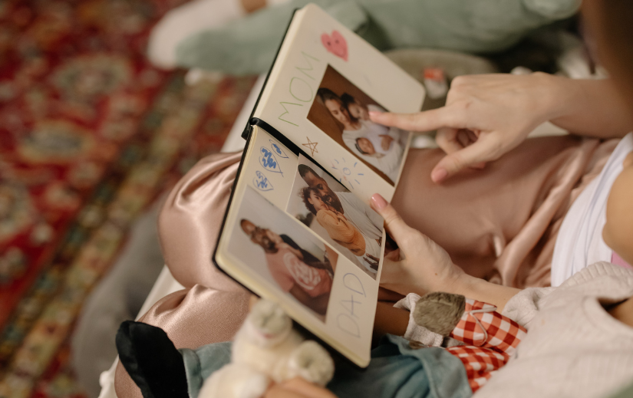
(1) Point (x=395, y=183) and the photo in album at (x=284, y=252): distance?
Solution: I'd say 21.9cm.
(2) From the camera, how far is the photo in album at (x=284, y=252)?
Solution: That's 44.6cm.
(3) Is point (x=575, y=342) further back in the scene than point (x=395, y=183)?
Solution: no
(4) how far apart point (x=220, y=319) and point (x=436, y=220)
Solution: About 27.2cm apart.
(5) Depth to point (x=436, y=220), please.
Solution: Point (x=436, y=220) sits about 62.2cm away.
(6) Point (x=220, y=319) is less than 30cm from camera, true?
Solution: no
